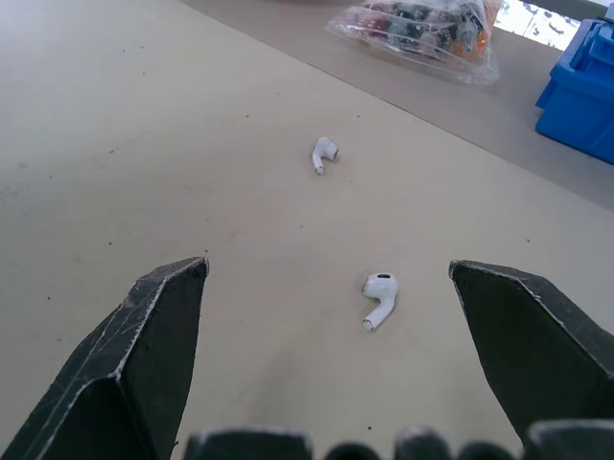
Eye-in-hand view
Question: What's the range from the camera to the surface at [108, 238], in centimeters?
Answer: 17 cm

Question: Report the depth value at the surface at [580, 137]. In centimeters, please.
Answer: 30 cm

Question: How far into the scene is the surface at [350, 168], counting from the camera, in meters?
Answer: 0.24 m

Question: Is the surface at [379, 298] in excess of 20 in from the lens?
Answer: nope

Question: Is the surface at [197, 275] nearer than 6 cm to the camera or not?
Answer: nope

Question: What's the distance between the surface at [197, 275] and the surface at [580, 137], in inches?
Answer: 13 in

